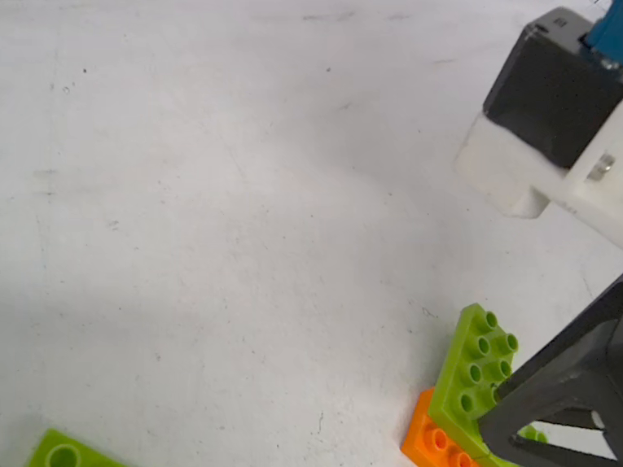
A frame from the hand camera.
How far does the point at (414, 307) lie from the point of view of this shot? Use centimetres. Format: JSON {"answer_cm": 27.2}
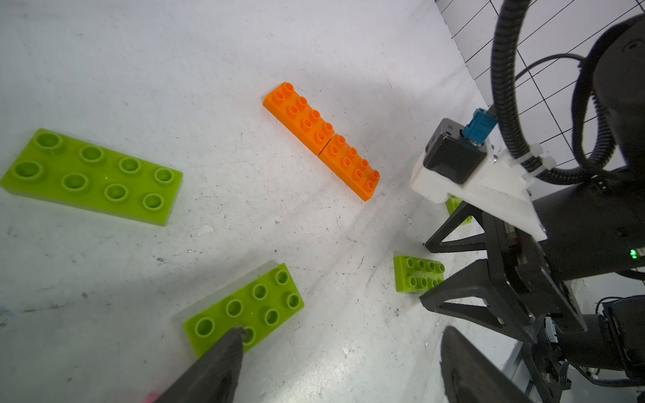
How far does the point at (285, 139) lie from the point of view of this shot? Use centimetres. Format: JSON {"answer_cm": 20.8}
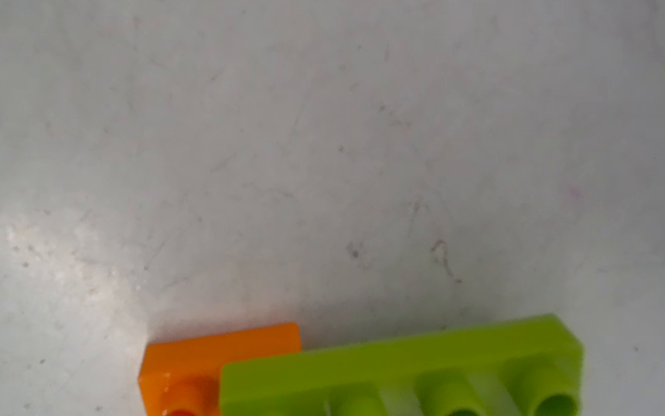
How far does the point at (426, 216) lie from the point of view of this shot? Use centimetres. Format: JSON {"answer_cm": 10.1}
